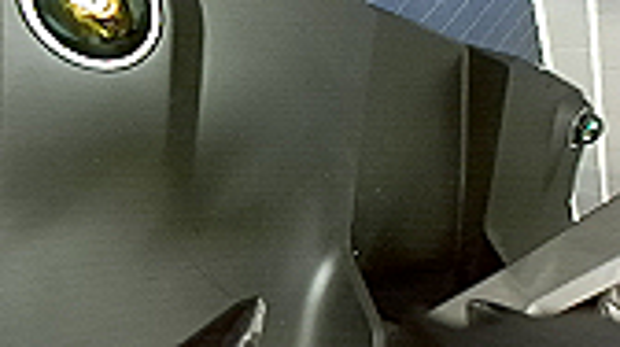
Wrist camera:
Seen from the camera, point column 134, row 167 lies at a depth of 0.166 m.
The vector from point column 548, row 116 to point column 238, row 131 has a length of 0.389 m.
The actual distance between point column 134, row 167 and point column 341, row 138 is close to 0.133 m.
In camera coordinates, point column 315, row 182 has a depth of 0.229 m.
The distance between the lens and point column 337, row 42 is 0.222 m.
